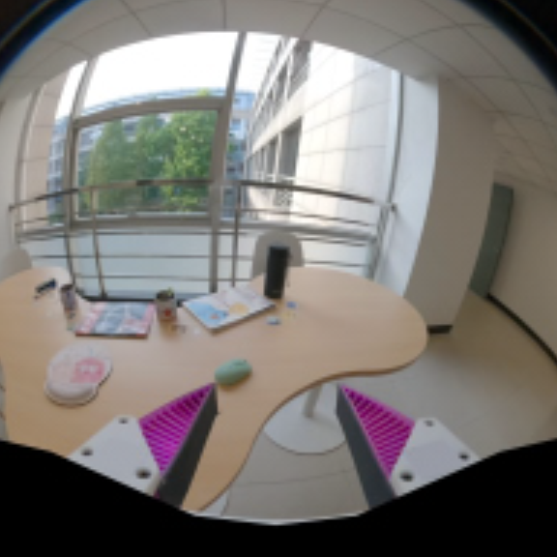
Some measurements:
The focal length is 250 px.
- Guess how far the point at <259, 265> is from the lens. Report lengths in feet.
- 5.7ft
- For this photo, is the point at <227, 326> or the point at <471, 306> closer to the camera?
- the point at <227, 326>
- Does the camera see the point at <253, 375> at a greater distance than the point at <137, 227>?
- no
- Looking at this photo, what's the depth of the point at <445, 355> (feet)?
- 6.6ft
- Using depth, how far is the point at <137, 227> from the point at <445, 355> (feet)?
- 10.1ft
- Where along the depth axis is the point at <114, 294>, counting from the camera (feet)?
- 6.8ft
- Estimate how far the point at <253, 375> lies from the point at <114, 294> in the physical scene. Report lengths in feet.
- 6.9ft
